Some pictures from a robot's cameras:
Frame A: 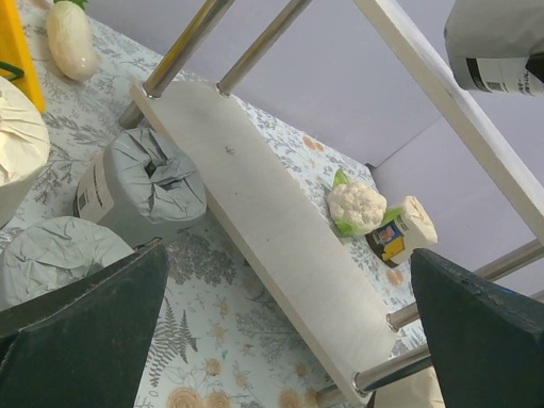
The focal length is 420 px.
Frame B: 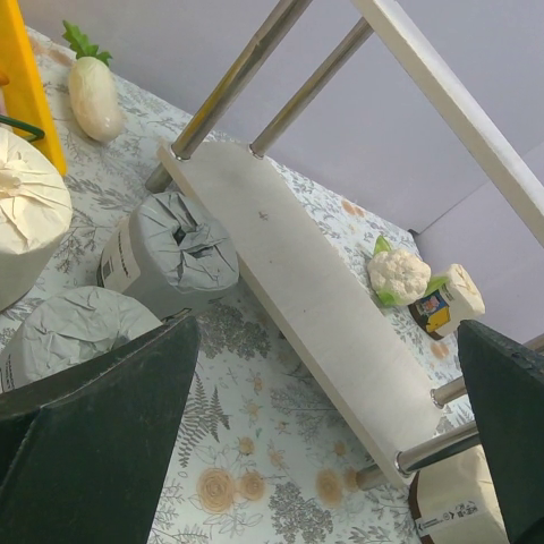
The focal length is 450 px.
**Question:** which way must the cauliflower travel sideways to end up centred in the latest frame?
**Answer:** left

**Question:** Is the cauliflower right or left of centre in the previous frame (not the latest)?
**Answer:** right

